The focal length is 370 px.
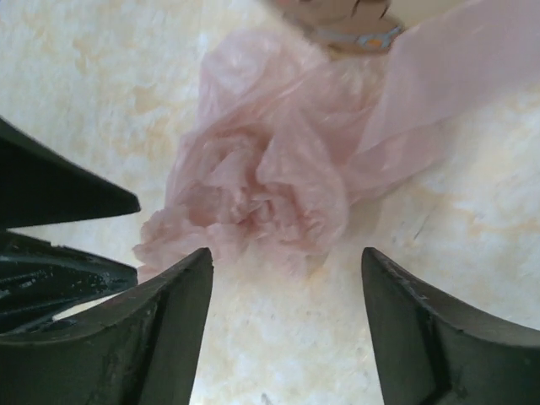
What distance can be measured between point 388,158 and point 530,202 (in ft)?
0.274

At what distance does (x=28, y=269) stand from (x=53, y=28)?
0.403 metres

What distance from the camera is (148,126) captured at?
0.350m

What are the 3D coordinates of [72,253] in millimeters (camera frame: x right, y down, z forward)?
(-83, 22, 160)

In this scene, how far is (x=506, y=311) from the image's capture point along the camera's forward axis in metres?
0.196

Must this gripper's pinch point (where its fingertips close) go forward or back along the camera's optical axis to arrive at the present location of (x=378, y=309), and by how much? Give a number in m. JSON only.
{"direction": "back", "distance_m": 0.027}

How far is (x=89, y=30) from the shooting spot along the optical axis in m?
0.409

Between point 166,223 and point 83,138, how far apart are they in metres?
0.237

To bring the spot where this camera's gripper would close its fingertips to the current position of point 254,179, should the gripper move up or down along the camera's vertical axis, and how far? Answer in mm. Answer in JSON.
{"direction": "up", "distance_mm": 35}

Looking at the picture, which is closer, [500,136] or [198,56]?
[500,136]

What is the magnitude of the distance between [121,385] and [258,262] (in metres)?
0.206

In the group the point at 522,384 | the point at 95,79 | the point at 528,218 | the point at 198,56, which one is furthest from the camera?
the point at 95,79

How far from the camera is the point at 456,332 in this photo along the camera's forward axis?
0.068 meters

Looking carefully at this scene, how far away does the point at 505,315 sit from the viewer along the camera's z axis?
0.644 ft

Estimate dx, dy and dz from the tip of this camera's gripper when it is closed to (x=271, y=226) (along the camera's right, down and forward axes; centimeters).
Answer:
(-0.6, -0.7, 6.6)

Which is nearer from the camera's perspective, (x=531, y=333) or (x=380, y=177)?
(x=531, y=333)

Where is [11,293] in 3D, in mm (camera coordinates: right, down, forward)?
(-105, 37, 156)

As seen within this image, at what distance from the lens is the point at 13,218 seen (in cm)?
20.2

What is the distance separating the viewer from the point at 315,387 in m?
0.245

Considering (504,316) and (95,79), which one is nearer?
(504,316)

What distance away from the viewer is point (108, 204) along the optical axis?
0.689 ft

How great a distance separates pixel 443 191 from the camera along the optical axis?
0.220 m

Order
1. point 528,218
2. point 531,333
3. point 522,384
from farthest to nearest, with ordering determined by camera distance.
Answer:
point 528,218, point 531,333, point 522,384

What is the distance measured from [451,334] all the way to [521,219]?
0.171 metres

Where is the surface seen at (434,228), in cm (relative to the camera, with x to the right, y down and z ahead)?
(10.2, 1.6, 22.0)

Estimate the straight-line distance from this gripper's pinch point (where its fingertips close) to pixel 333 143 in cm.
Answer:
9.1

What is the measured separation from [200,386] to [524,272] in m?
0.245
